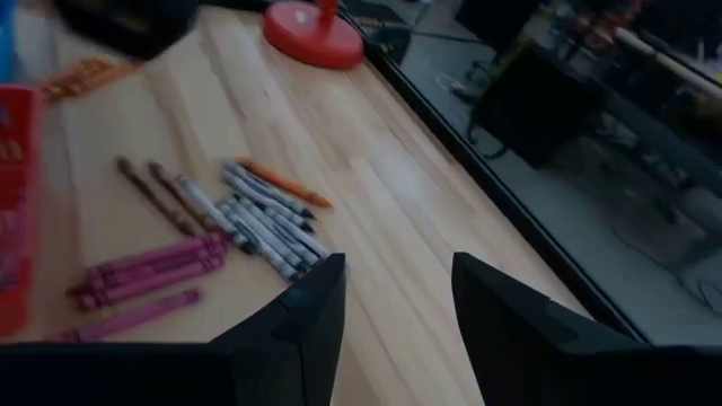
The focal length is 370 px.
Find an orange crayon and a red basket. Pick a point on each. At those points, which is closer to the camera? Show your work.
Orange crayon: pixel (297, 190), depth: about 32.6 cm
Red basket: pixel (20, 99), depth: about 22.5 cm
Depths: 22.5 < 32.6
Answer: red basket
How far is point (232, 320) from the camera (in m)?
0.232
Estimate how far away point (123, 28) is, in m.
0.151
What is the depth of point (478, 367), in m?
0.088
